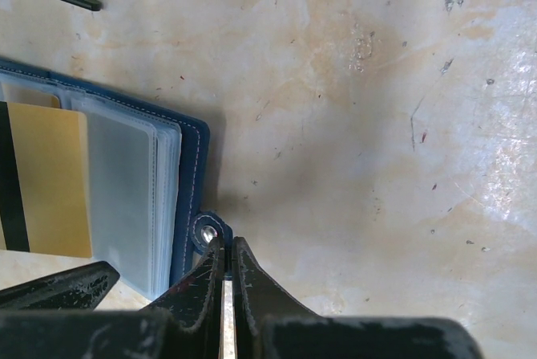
<question>How far do I shift left or right to line up with the gold credit card at [28, 136]? A rough figure will do. Don't use digits.</question>
<answer>left four inches</answer>
<question>how far in front of the tool tip is the gold credit card at [28, 136], along the approach
A rough figure will do. Don't use digits.</question>
<answer>two inches</answer>
